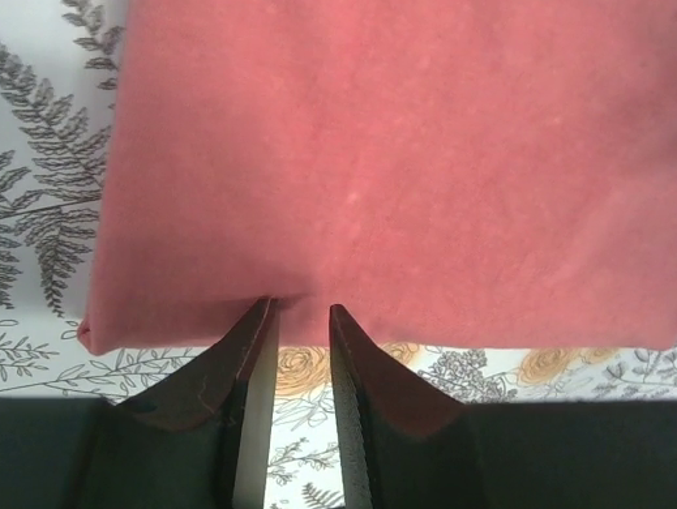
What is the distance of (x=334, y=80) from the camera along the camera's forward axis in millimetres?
123

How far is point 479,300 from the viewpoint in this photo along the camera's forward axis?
0.600 ft

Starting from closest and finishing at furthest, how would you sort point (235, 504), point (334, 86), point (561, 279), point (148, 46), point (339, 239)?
point (235, 504) → point (148, 46) → point (334, 86) → point (339, 239) → point (561, 279)

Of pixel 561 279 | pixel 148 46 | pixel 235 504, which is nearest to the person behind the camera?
pixel 235 504

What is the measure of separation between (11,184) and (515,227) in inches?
5.75

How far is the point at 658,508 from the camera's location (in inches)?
1.20

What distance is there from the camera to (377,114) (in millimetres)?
133

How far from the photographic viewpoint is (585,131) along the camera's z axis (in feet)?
0.529

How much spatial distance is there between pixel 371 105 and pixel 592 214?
0.096m

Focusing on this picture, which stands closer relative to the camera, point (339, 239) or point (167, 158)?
point (167, 158)

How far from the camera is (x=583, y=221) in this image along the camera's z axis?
18.0 centimetres

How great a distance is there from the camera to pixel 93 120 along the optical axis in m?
0.113

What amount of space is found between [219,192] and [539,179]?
0.101 meters

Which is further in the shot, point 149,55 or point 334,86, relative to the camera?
point 334,86

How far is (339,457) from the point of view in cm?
8.8

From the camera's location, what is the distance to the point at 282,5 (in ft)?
0.353

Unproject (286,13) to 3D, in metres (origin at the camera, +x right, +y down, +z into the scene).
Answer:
(-0.011, -0.052, 0.109)

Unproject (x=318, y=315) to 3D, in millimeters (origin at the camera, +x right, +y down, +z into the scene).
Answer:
(-7, 20, 166)

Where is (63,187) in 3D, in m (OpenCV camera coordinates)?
(-0.067, -0.016, 0.119)

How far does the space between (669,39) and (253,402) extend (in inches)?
6.12

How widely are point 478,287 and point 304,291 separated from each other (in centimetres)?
6.2

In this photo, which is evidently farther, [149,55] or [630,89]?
[630,89]

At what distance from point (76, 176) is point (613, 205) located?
0.558ft
